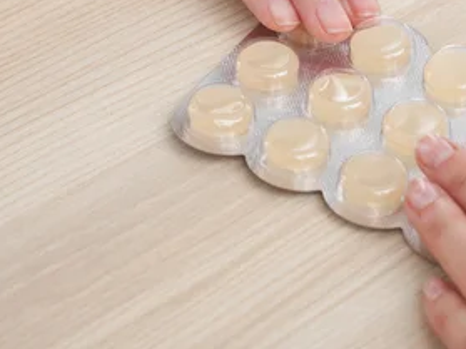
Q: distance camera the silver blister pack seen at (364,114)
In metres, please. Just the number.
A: 0.517
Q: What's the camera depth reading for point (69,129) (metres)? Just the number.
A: 0.516
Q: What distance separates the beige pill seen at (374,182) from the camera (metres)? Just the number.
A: 0.493
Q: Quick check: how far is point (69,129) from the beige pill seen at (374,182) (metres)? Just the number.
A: 0.096
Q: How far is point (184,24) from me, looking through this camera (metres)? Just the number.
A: 0.552
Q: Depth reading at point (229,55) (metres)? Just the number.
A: 0.537
